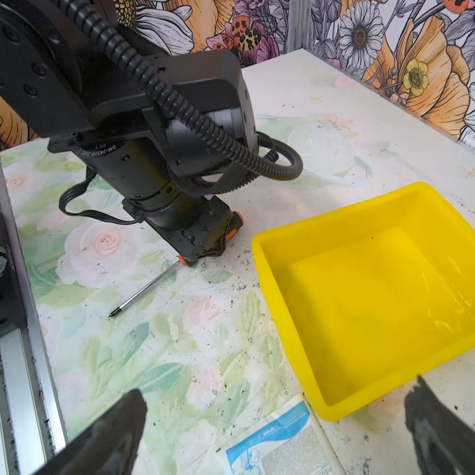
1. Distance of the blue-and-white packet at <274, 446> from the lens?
about 25.0 centimeters
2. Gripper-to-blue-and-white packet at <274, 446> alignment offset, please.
right by 0.1 centimeters; down by 18.0 centimeters
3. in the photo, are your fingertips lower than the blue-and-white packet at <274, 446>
no
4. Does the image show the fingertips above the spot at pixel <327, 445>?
yes
